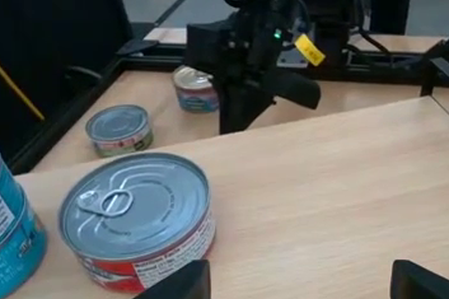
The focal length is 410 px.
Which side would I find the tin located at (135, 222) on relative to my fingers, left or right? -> left
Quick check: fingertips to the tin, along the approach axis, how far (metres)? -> 0.118
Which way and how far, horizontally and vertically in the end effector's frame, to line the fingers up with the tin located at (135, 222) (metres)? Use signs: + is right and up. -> (-0.080, -0.029)
